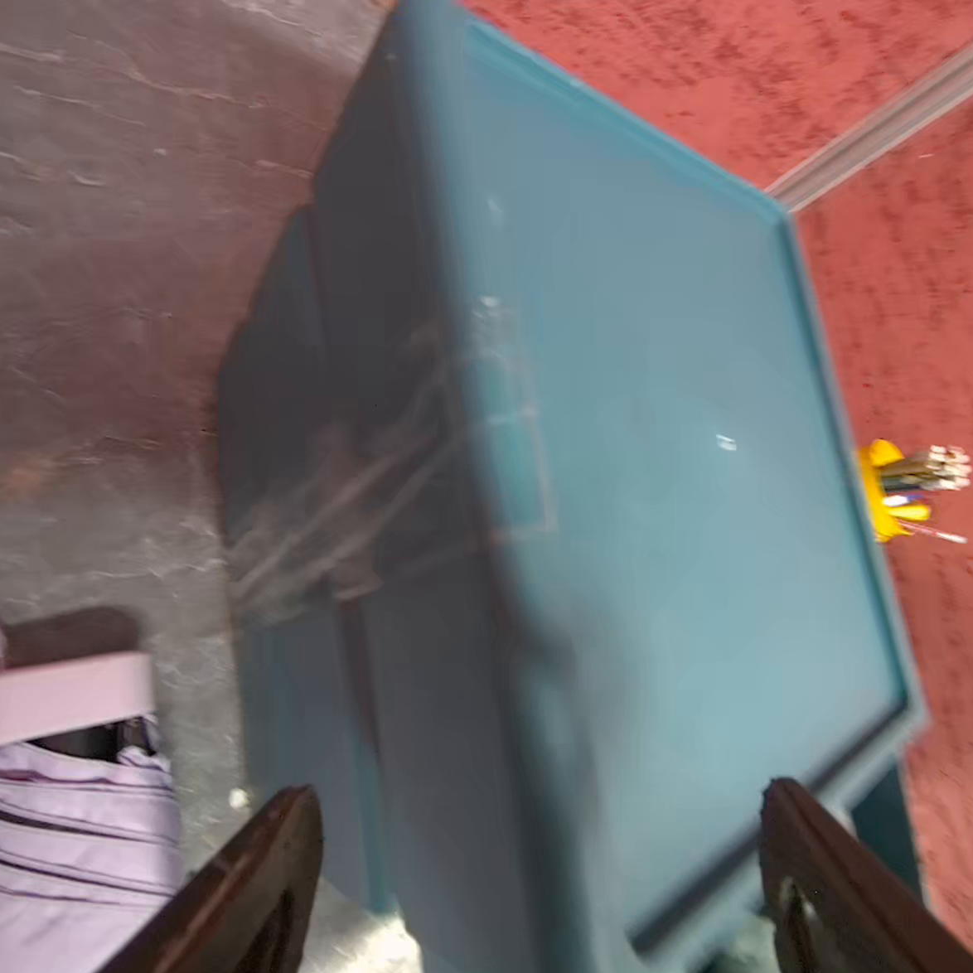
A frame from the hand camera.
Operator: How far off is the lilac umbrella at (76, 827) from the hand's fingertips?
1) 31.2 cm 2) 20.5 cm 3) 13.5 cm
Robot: 2)
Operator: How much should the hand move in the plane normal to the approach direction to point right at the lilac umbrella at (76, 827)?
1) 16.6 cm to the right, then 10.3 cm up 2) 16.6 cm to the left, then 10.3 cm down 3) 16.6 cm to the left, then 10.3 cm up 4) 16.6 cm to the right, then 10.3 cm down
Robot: 2)
